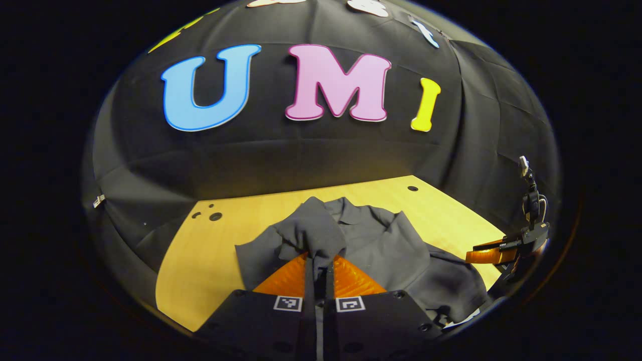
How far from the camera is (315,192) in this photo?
628 millimetres

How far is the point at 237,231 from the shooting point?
16.65 inches

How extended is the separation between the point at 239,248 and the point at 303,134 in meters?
0.426

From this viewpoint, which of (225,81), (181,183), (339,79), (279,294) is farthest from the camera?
(181,183)

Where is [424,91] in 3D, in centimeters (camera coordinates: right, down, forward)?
(44.7, -45.0, 46.4)

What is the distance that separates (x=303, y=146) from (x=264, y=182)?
0.213 meters

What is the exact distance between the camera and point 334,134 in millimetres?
513

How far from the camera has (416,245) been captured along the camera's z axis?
1.056ft

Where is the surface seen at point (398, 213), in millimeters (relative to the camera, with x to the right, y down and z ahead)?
(248, 105, 458)

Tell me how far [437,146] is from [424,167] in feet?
0.500

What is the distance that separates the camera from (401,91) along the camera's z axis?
17.85 inches

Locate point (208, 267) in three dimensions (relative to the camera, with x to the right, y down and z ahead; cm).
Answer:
(-27.7, 23.5, 27.5)

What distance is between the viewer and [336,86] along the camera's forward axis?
1.328 ft

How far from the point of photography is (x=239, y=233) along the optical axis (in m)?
0.417

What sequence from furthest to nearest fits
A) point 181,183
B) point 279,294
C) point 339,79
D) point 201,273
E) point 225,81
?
point 181,183 > point 339,79 > point 225,81 > point 201,273 > point 279,294

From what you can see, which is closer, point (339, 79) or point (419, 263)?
point (419, 263)

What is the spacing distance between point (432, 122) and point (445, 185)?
0.405 m

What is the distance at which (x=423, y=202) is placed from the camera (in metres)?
0.535

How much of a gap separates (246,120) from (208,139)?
0.467 ft

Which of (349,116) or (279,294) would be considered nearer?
(279,294)

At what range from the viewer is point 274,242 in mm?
377

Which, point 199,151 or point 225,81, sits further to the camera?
point 199,151

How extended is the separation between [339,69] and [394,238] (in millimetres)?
565
